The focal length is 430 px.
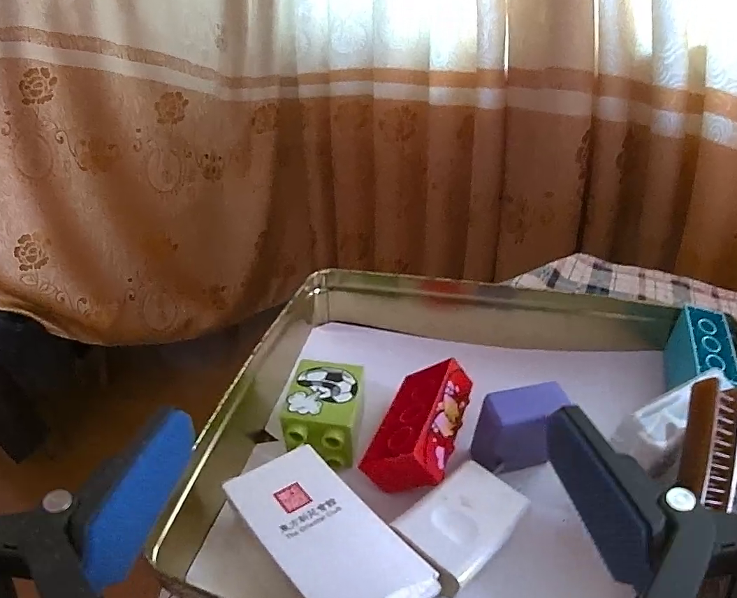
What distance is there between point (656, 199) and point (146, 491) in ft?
2.015

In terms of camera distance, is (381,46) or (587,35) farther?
(381,46)

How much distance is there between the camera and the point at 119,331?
0.867 meters

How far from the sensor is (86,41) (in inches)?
23.36

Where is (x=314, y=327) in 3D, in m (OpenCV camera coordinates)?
(-0.034, 0.018, 0.267)

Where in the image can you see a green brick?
(323, 400)

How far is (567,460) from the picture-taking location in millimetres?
91

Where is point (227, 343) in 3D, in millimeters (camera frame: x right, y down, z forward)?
(-433, 139, 1262)

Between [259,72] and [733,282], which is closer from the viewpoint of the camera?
[733,282]

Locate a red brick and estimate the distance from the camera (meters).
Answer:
(420,425), 0.172 meters

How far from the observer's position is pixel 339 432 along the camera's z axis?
17.1 cm

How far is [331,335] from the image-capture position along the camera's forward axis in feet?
0.860

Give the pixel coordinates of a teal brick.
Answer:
(703,345)

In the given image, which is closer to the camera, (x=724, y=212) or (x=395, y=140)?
(x=724, y=212)

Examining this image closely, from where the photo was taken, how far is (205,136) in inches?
36.34

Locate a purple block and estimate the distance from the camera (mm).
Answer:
(514,421), 162 mm

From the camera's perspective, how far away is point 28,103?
561 millimetres

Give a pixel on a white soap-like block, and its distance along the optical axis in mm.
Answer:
(462, 519), 140 mm

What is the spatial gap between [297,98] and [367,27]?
314 mm

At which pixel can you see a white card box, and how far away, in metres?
(329,536), 0.129 metres

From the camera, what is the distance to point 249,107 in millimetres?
1008

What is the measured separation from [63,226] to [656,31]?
105.8cm

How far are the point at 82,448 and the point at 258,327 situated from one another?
672 millimetres
